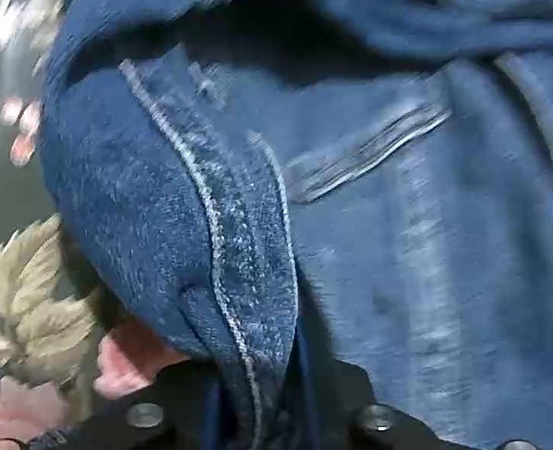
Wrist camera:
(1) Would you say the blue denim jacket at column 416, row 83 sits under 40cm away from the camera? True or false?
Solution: True.
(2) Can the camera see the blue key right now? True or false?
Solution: False.
